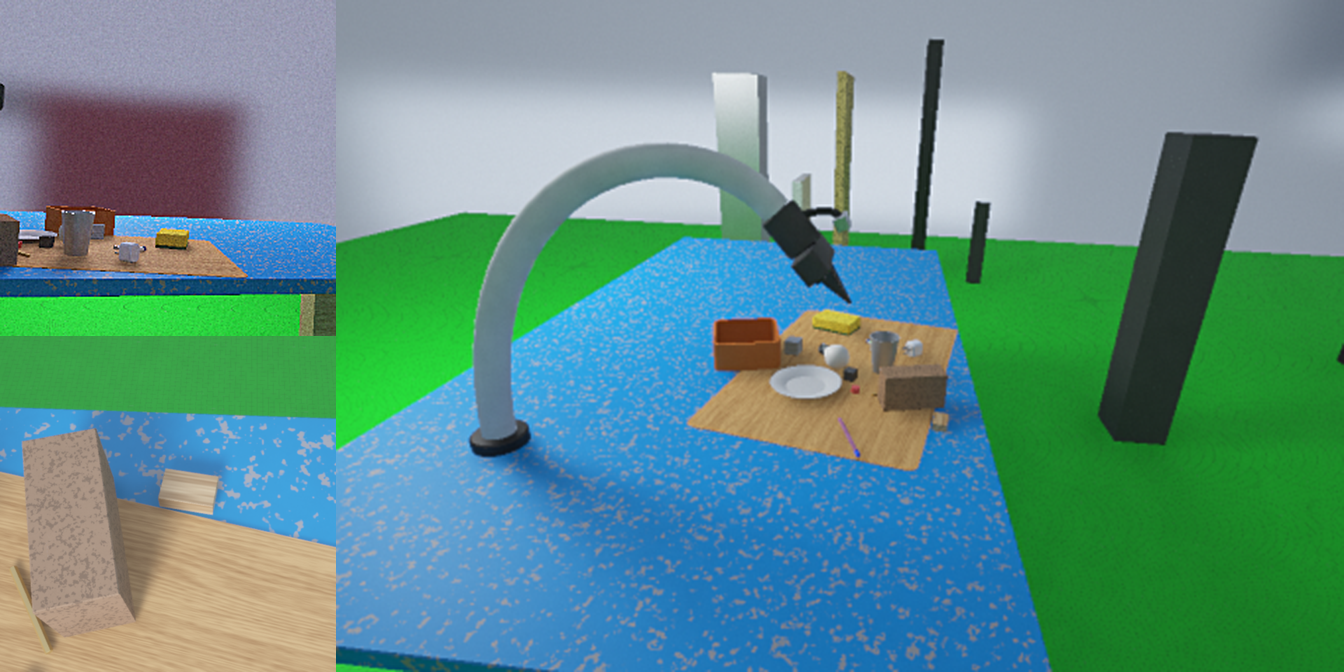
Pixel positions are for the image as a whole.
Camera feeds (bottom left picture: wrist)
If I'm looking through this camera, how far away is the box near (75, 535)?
approximately 323 mm
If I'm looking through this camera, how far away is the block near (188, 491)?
approximately 399 mm
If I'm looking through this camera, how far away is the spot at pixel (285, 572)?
approximately 377 mm
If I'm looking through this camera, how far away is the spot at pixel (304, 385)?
approximately 1233 mm
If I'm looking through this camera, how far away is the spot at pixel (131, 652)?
approximately 360 mm
